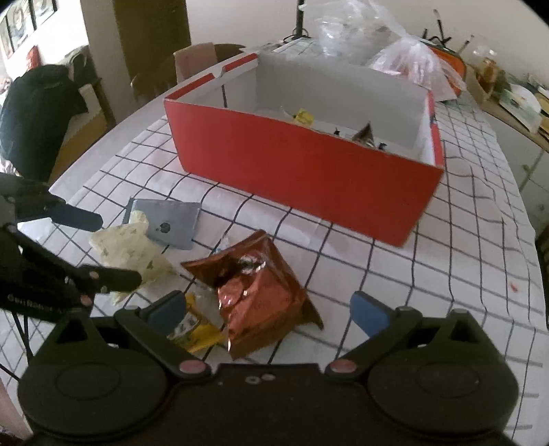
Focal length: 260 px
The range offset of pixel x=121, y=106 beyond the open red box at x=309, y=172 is 1500 millimetres.
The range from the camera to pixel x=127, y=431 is 32 millimetres.
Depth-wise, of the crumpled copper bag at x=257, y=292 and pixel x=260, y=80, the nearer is the crumpled copper bag at x=257, y=292.
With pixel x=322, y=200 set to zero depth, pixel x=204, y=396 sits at -194 millimetres.
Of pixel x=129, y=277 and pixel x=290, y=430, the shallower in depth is pixel x=290, y=430.
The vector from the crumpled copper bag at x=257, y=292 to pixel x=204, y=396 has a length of 127 millimetres.
